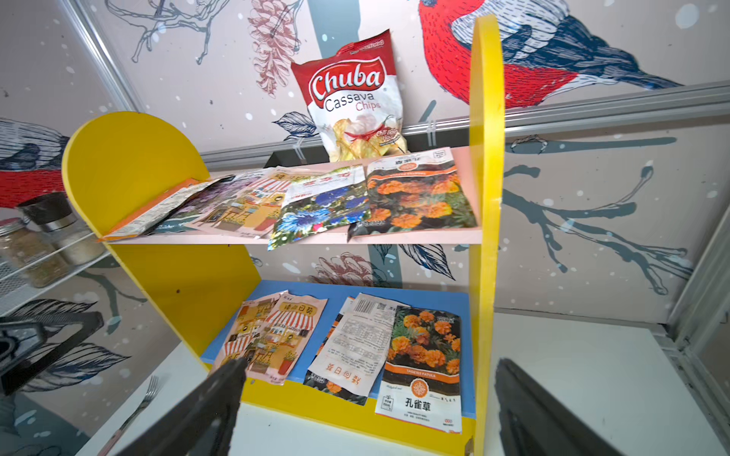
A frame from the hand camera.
what's the forward distance to the marigold bag near (424, 362) from the fingertips along the tool axis
In millimetres, please.

About 203mm.

Which side of the fingers is the marigold bag near (424, 362) on, and how far over in millimetres?

Roughly 87mm right.

